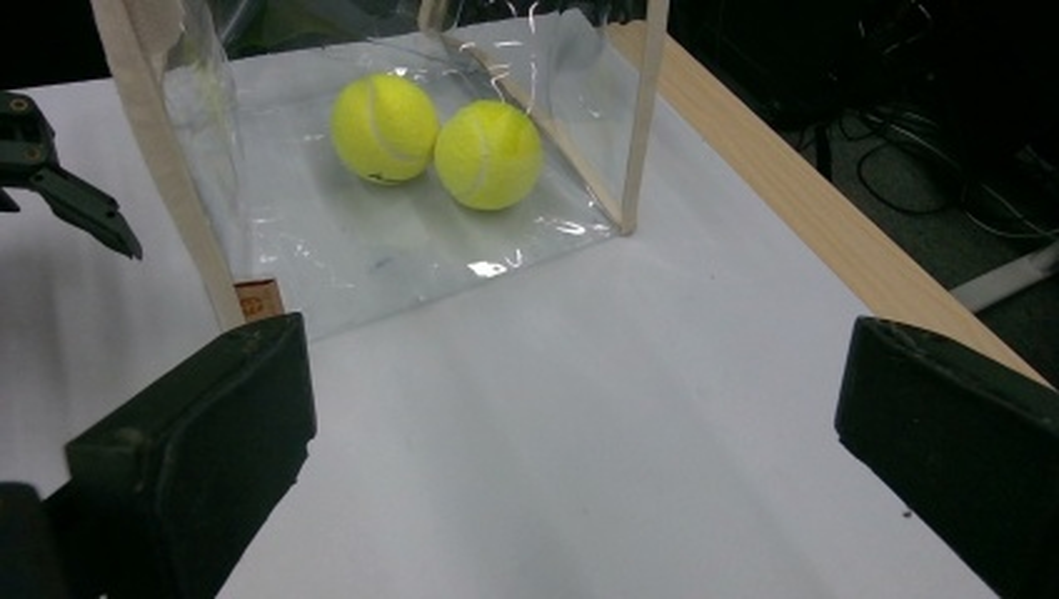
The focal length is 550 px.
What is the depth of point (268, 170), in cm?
35.5
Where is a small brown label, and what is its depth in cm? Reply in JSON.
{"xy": [258, 293], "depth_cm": 24.4}
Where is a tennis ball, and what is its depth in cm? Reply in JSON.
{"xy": [488, 148], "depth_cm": 30.9}
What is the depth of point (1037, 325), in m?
1.203
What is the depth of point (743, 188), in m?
0.404
